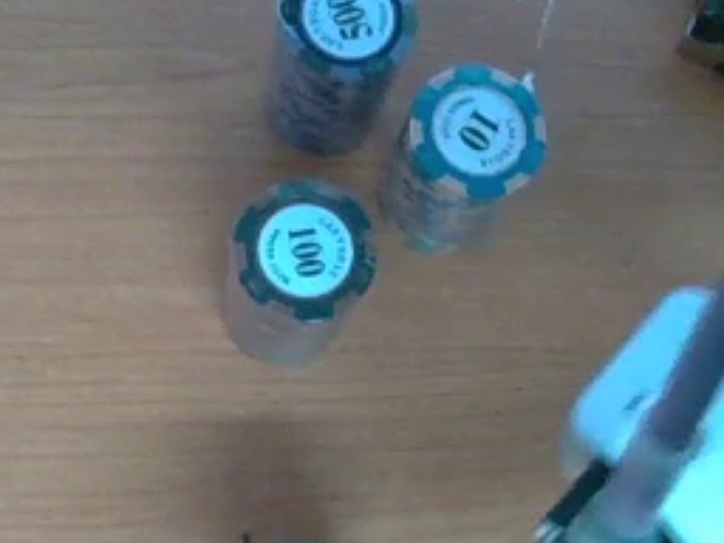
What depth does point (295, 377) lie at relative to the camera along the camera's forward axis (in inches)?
14.17

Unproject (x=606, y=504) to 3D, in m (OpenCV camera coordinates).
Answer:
(0.042, 0.040, 0.191)

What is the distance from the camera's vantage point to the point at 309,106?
0.338m

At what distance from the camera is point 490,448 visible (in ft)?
1.193

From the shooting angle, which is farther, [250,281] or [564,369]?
[564,369]

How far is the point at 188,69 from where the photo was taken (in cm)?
37.7

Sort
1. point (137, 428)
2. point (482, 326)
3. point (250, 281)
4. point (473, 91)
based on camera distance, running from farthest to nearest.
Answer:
1. point (482, 326)
2. point (137, 428)
3. point (473, 91)
4. point (250, 281)

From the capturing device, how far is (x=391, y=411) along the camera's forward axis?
0.362 metres

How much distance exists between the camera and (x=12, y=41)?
14.61 inches

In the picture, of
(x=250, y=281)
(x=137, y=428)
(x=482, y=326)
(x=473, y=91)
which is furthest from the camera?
(x=482, y=326)

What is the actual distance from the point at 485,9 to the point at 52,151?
160 mm

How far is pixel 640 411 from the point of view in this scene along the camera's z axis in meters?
0.203

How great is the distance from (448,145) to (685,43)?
0.134m

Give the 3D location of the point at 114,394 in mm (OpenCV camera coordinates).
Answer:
(-78, 39, 351)

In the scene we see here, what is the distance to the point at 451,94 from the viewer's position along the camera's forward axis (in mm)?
315

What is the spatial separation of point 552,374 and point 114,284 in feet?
0.484

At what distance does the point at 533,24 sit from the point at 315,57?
0.392 ft

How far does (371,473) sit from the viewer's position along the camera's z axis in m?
0.357

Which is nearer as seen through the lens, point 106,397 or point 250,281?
point 250,281

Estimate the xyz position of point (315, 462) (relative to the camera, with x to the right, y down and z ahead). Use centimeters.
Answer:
(-1.5, 6.1, 35.5)

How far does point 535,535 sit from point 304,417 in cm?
8.4

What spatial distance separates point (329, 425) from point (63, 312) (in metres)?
0.092
